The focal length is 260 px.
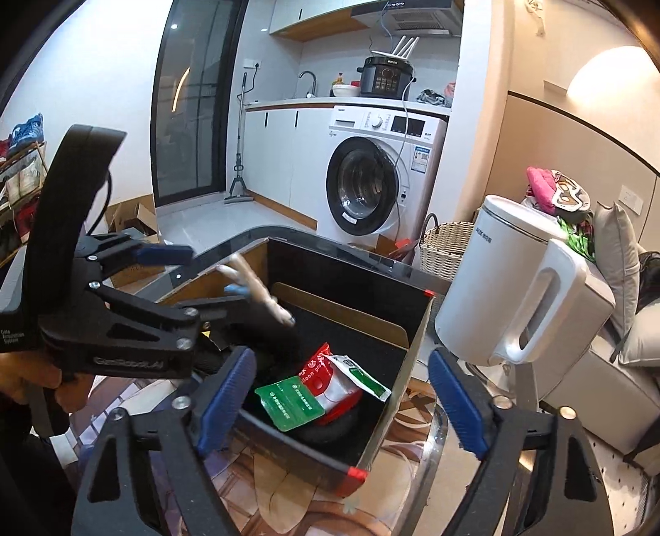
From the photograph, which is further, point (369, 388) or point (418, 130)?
point (418, 130)

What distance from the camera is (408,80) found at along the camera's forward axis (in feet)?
3.384

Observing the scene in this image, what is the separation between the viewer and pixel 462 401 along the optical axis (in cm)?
7.2

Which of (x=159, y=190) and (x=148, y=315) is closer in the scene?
(x=148, y=315)

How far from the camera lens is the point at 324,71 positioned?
1.743 metres

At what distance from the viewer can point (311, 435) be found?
19.4 centimetres

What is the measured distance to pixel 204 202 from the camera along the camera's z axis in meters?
2.096

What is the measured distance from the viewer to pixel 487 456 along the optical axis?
4.5 cm

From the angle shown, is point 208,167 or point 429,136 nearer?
point 429,136

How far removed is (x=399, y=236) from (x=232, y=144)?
1.766 m

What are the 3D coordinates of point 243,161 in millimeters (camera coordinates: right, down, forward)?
(-808, -995, 2118)

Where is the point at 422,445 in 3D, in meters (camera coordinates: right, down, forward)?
(0.099, 0.191, 0.213)

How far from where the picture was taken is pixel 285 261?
14.22 inches

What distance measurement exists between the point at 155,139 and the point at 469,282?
228.5cm

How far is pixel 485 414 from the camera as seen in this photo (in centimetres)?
6.1

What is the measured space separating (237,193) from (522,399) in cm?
245.0

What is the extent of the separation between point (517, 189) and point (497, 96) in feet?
1.812

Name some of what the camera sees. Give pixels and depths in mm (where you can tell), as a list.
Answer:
- worktop (264,232)
- open box (413,351)
- kettle (513,297): 257 mm
- packets (326,386): 221 mm
